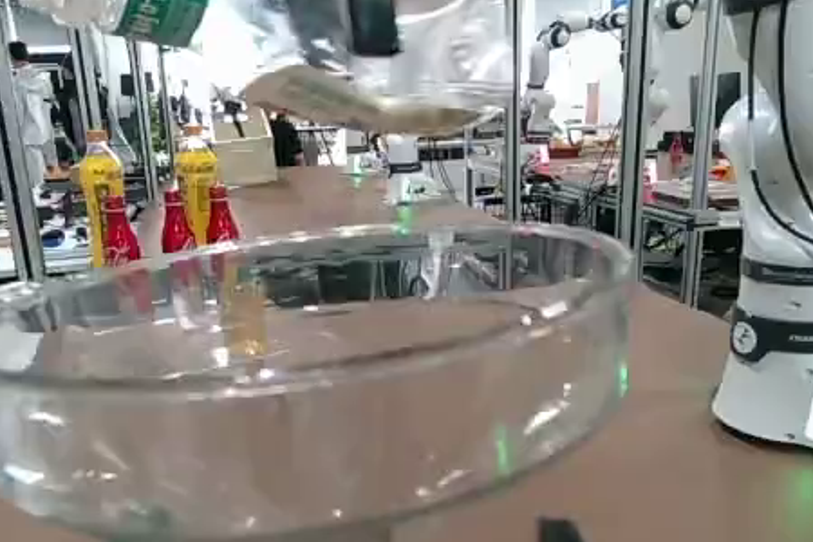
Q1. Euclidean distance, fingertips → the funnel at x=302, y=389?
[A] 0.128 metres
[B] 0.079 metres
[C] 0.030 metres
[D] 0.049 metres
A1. [B] 0.079 metres

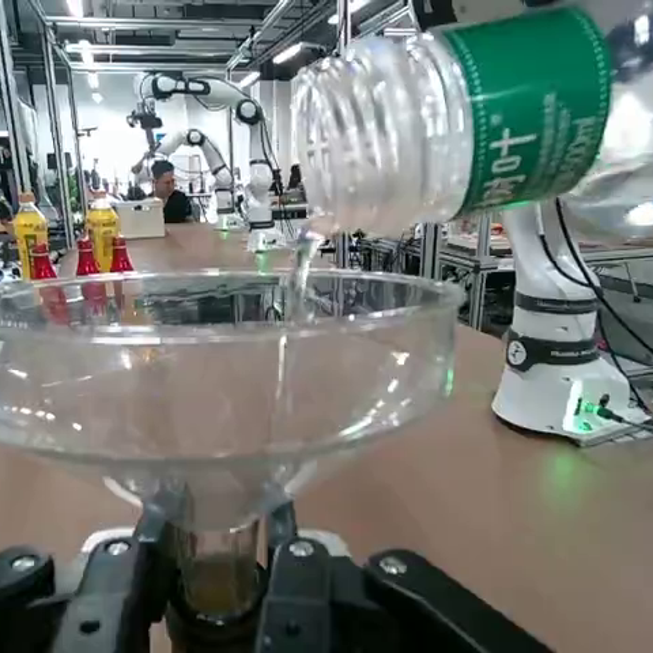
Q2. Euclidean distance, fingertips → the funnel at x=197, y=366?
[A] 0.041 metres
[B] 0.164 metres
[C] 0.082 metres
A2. [C] 0.082 metres

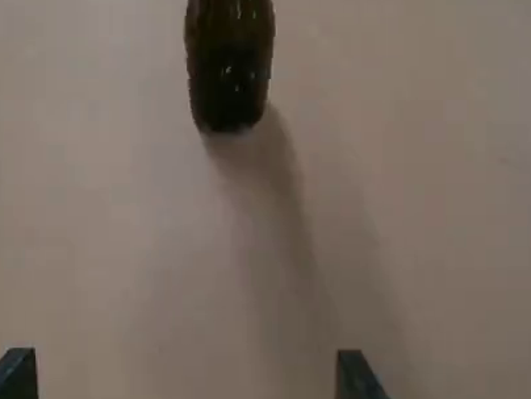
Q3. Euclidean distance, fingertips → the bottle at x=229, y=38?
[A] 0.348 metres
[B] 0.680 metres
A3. [A] 0.348 metres

